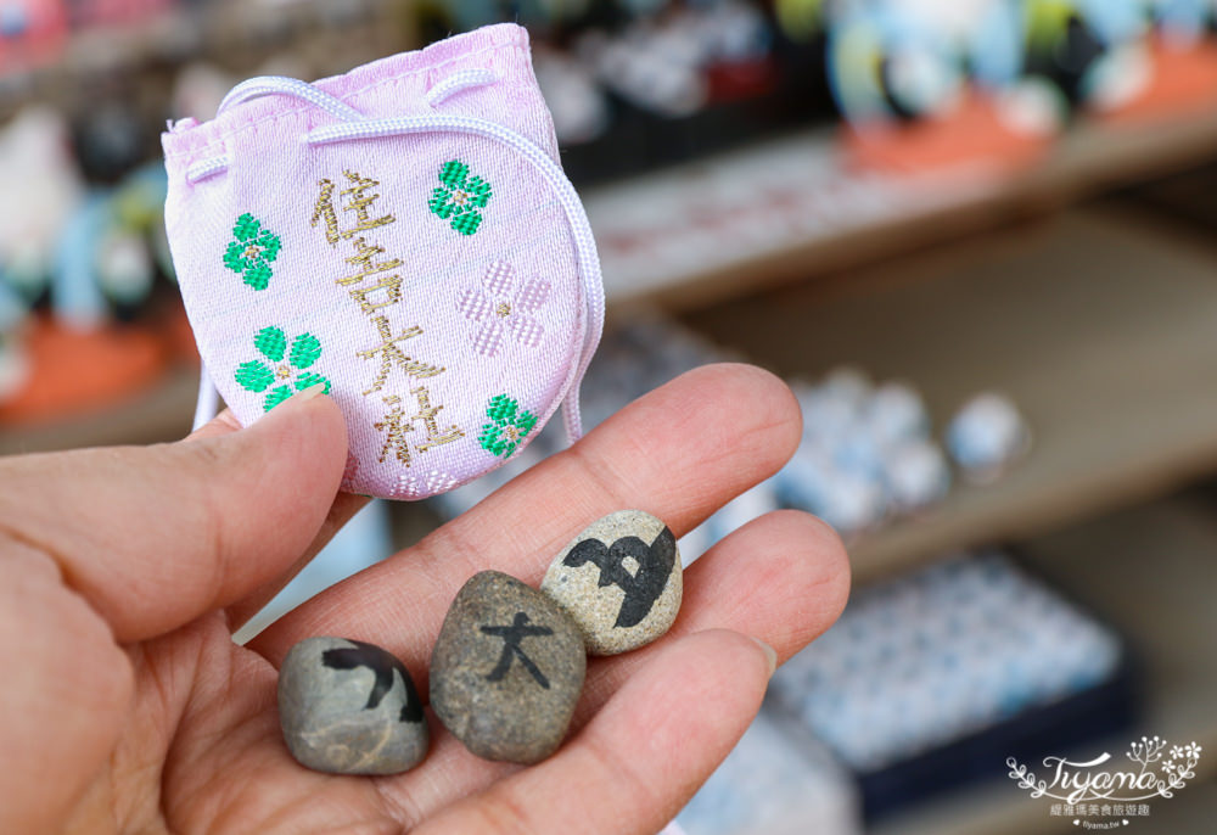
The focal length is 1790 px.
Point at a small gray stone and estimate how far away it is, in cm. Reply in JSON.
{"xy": [506, 671], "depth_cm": 23.2}
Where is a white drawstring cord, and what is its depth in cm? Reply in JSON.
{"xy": [449, 124], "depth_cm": 24.3}
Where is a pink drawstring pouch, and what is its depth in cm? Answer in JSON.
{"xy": [390, 258], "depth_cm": 24.8}
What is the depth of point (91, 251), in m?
0.355
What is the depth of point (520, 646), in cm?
23.4
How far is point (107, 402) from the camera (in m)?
0.351
